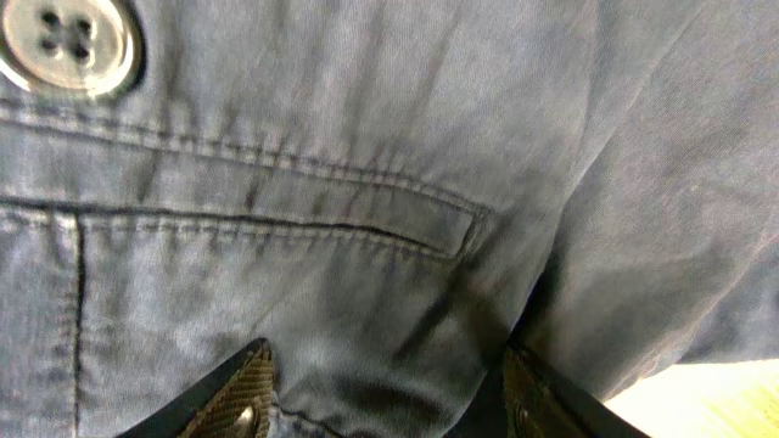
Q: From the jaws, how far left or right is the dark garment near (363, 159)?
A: left: 0.5 cm
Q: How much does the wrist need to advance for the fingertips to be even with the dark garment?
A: 0.6 cm
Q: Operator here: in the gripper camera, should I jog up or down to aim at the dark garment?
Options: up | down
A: up
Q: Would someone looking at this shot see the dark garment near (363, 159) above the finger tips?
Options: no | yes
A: yes
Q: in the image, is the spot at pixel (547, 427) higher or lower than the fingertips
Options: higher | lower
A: lower
